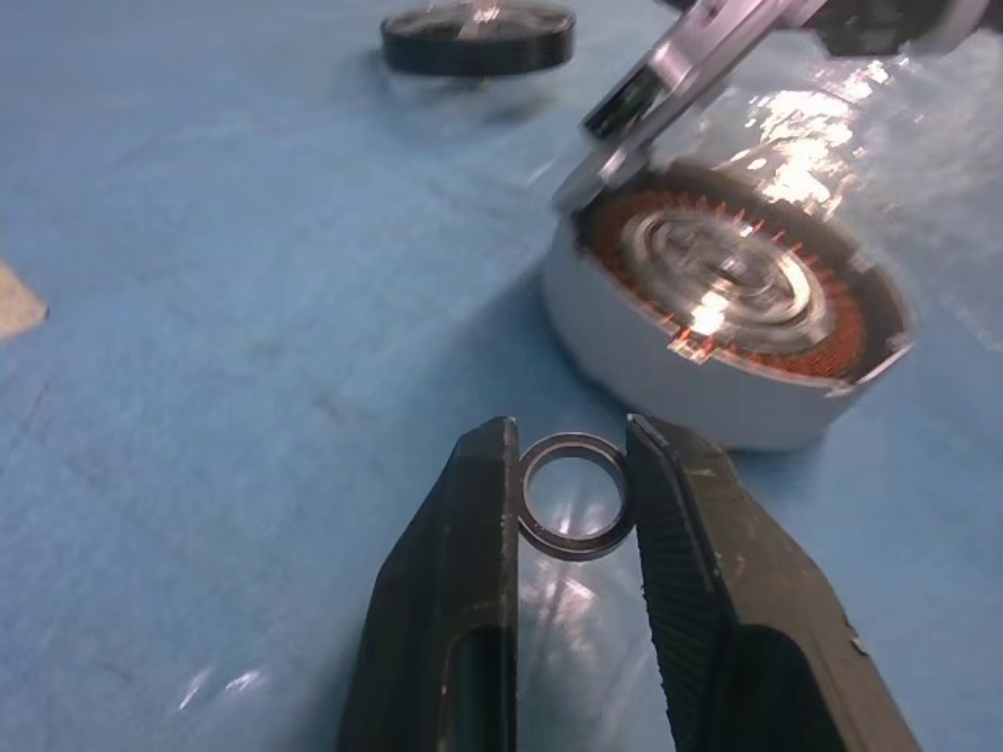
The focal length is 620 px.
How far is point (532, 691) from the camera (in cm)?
10.3
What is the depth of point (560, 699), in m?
0.102
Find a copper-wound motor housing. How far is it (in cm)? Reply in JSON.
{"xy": [732, 317], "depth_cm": 14.6}
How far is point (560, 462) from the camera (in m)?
0.136
